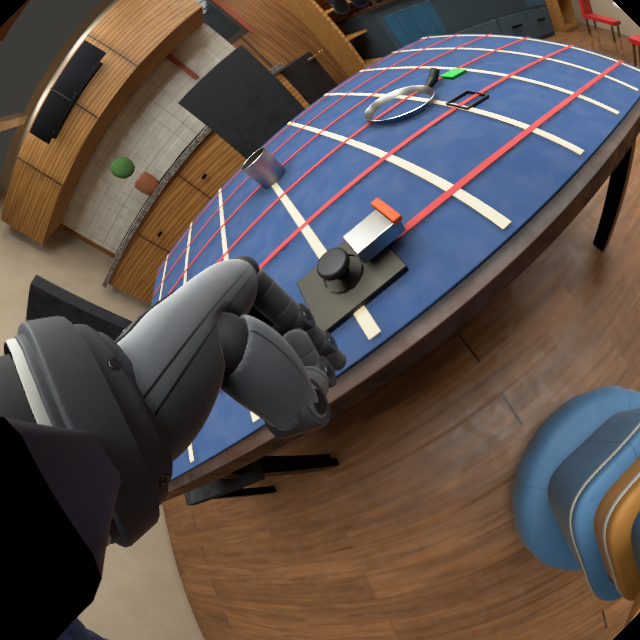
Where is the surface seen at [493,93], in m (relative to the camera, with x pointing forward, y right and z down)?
(0.280, 0.327, -0.427)

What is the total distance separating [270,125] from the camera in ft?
3.696

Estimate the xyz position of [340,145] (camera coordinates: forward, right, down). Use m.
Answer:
(0.473, 0.044, -0.374)

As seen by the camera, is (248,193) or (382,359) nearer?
(382,359)

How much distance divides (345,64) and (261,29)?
122.0cm

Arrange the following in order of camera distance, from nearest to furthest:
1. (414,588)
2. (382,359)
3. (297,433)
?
(297,433) → (382,359) → (414,588)

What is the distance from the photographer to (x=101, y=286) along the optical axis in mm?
2526

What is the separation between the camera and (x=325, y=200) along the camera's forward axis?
0.422 m

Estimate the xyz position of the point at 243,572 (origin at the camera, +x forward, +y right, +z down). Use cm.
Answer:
(96.5, -44.5, 146.8)

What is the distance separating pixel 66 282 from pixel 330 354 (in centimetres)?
358.4

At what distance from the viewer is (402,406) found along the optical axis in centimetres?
93.3

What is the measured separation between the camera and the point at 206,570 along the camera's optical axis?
1099 millimetres

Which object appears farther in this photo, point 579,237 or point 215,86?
point 215,86

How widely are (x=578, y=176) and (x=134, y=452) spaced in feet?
1.410

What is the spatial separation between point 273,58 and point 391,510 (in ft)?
12.958

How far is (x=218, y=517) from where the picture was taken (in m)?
1.233

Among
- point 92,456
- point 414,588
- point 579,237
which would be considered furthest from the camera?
point 579,237

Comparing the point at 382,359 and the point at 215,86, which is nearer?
the point at 382,359

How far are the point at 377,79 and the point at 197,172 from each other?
219.4 cm

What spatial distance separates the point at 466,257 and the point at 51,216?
11.734ft

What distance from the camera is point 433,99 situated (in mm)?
360

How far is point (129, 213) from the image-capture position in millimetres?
2549

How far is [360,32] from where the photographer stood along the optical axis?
119.6 cm
